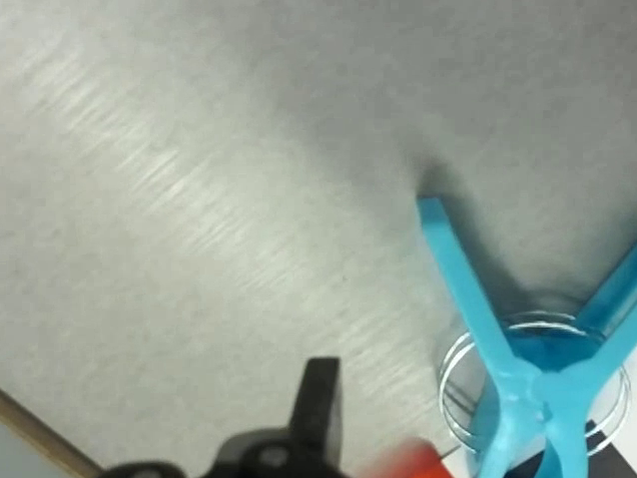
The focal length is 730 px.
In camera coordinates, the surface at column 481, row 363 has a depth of 22.0 cm.
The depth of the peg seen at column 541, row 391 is 20.2 cm.
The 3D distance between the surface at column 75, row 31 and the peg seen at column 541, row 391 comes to 15.3 cm.
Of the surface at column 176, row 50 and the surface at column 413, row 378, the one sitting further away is the surface at column 413, row 378.
